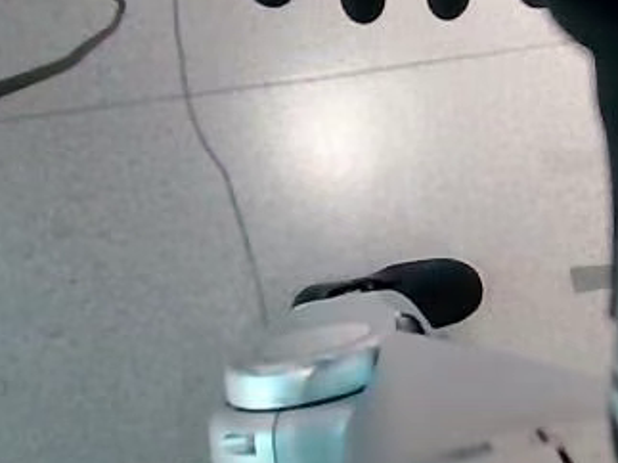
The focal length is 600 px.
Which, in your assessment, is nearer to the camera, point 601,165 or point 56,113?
point 601,165

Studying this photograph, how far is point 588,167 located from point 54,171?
1.858 feet

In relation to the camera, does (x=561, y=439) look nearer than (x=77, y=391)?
Yes

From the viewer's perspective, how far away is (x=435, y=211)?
0.625 meters

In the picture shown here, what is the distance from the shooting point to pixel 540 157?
623mm

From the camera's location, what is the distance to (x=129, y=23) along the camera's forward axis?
0.699 metres

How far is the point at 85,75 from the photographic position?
27.39 inches

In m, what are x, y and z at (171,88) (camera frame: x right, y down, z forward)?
(-0.143, -0.154, 0.680)

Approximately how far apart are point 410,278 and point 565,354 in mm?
184

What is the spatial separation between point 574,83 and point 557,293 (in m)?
0.242

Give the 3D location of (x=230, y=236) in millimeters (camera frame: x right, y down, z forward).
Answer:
(-78, 4, 647)

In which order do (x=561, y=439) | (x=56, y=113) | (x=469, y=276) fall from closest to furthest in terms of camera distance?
(x=561, y=439)
(x=469, y=276)
(x=56, y=113)

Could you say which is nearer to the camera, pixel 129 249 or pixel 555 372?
pixel 555 372

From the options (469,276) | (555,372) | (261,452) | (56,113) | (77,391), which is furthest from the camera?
(56,113)

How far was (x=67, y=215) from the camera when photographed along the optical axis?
675mm

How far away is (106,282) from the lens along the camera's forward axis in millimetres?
659

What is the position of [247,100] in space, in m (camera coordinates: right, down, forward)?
(-0.063, -0.142, 0.667)

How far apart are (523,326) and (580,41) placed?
1.909ft

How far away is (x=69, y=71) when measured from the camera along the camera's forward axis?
2.291 feet

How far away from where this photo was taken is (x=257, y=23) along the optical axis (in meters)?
0.680

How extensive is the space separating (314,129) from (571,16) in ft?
1.973

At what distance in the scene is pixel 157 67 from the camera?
2.250 feet

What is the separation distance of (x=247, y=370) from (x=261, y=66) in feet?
1.499
